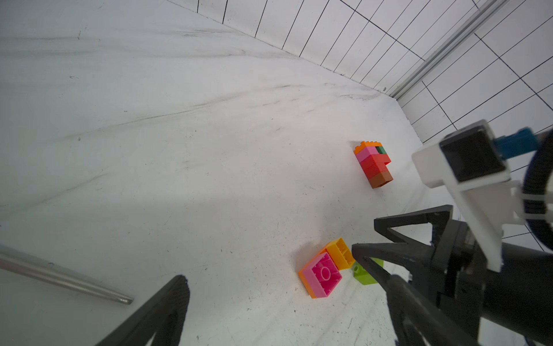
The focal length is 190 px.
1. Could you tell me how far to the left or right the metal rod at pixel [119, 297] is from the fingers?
I'd say 12.8cm left.
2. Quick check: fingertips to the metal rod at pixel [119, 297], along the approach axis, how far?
3.1cm along the approach axis.
